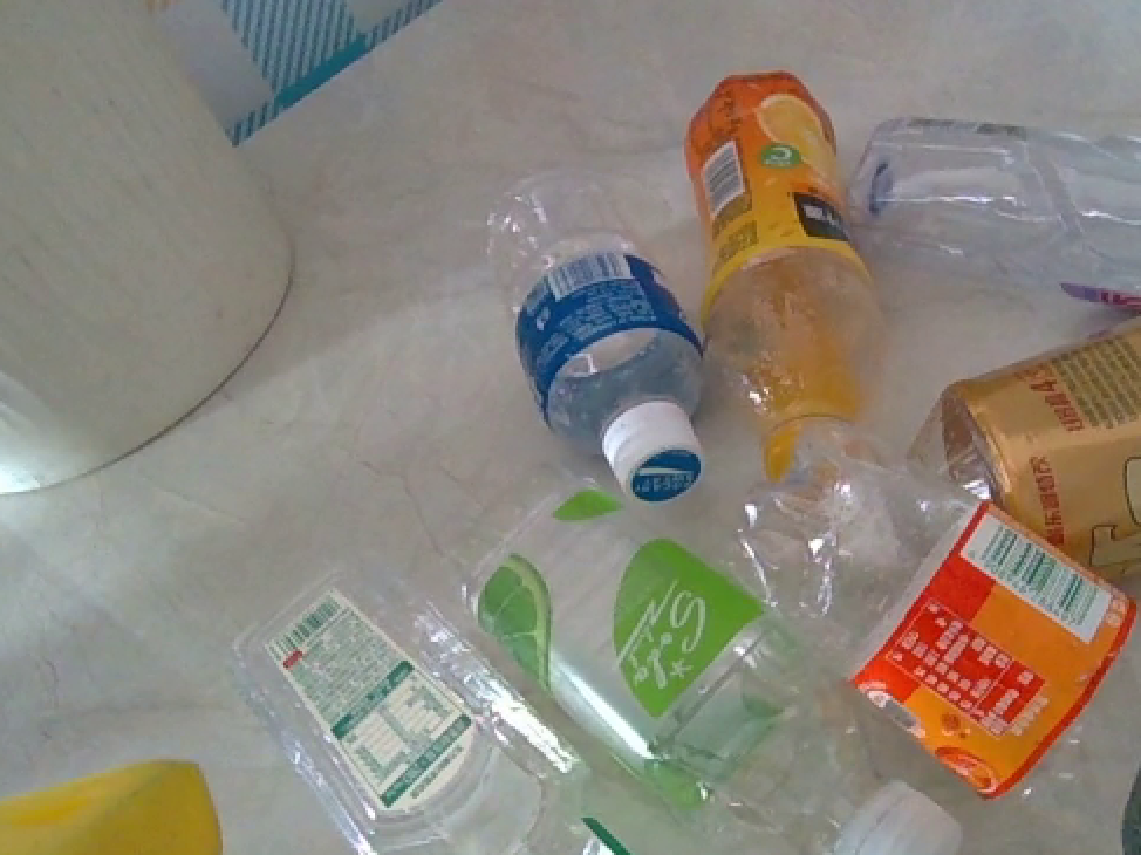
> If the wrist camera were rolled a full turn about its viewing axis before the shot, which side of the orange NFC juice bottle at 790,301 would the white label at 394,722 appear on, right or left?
left
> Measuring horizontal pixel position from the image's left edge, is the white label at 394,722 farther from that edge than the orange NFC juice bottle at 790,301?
no
